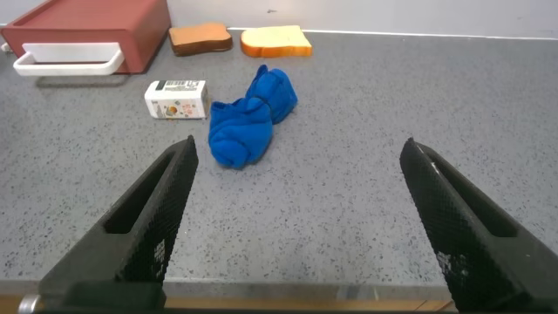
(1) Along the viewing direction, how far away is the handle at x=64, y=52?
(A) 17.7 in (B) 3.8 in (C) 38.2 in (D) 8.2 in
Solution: A
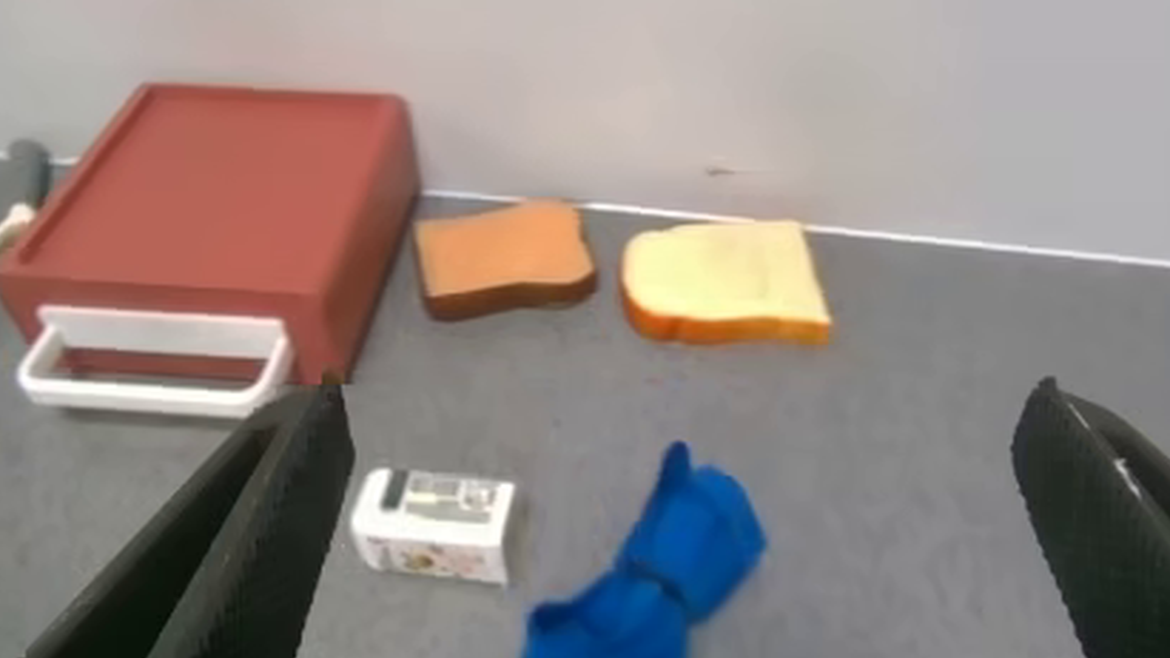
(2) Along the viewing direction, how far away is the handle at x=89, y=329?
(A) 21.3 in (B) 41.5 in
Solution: A
